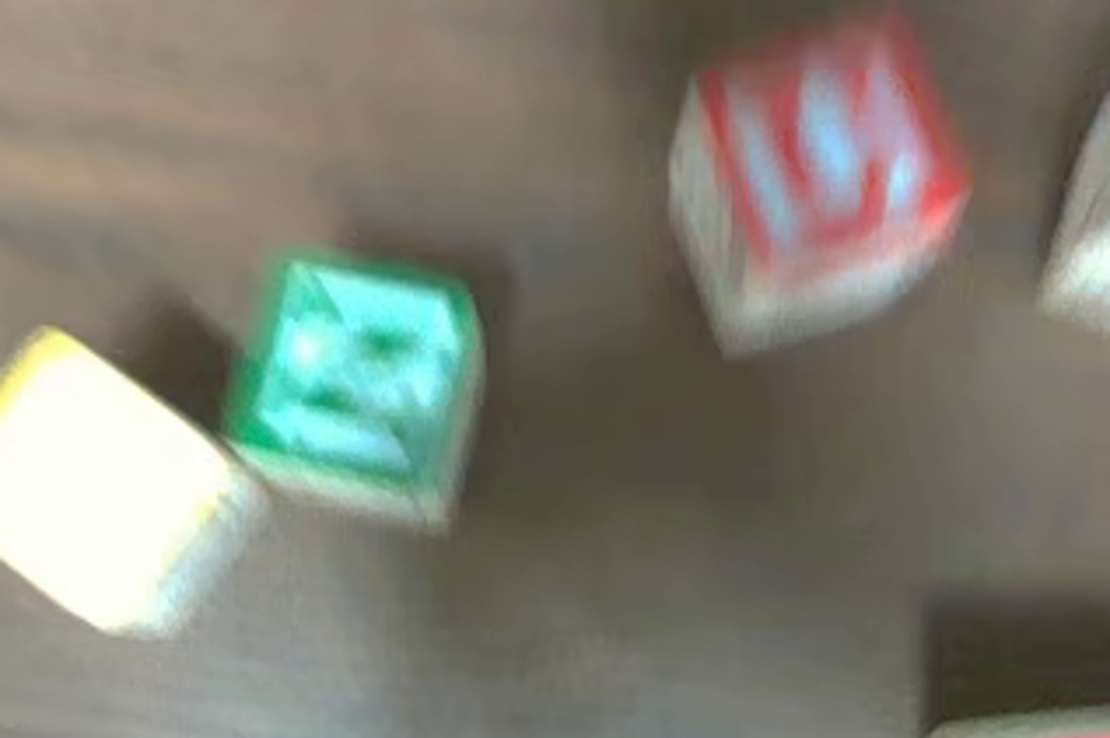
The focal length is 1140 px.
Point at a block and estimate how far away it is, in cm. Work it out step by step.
Location: (82, 477)
Endpoints: (30, 582), (164, 403)
Size in pixels = √((164 - 30)² + (582 - 403)²) = 224 px
Physical size ≈ 3.1 cm
Distance from the camera = focal length · physical size / size in pixels = 1140 · 3.1 / 224 = 15.8 cm
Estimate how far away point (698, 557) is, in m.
0.180
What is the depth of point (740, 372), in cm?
18.3
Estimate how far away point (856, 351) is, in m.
0.182
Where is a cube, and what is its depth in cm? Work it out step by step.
Location: (814, 155)
Endpoints: (681, 233), (950, 132)
Size in pixels = √((950 - 681)² + (233 - 132)²) = 287 px
Physical size ≈ 4.1 cm
Distance from the camera = focal length · physical size / size in pixels = 1140 · 4.1 / 287 = 16.3 cm
